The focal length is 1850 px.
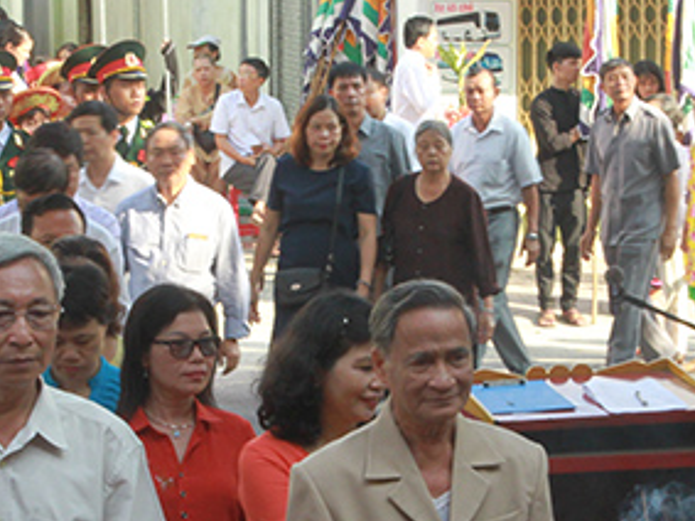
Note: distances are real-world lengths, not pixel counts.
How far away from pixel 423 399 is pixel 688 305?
11.4 meters

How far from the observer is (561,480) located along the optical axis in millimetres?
5553

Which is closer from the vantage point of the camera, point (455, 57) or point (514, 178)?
point (514, 178)

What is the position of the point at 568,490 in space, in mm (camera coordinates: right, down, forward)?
(669, 695, 5575)

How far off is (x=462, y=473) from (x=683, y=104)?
1145 centimetres

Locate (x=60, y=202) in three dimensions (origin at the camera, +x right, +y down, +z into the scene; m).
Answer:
(-1.02, -0.20, 6.61)

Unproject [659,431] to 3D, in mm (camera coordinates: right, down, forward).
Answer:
(938, 513, 5539)

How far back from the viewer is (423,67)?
1536 cm

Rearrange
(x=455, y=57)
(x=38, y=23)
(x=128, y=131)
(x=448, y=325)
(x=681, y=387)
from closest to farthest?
1. (x=448, y=325)
2. (x=681, y=387)
3. (x=128, y=131)
4. (x=455, y=57)
5. (x=38, y=23)

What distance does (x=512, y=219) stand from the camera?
1245cm

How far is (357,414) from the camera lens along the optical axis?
4365mm

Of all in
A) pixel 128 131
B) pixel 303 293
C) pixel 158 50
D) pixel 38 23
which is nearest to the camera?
pixel 303 293

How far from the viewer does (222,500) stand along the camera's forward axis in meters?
4.74

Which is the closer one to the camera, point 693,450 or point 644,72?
point 693,450

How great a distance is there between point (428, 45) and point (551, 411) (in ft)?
34.5

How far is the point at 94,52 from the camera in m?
15.4

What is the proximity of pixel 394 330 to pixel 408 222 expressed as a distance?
5.96 metres

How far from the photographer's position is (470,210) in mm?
9683

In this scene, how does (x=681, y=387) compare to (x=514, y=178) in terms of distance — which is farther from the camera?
(x=514, y=178)

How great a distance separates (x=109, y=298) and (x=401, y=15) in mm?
14531

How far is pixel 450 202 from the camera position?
9.67 m

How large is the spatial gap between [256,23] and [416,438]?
20927mm

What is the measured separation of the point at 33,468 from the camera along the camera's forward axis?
3.78 m
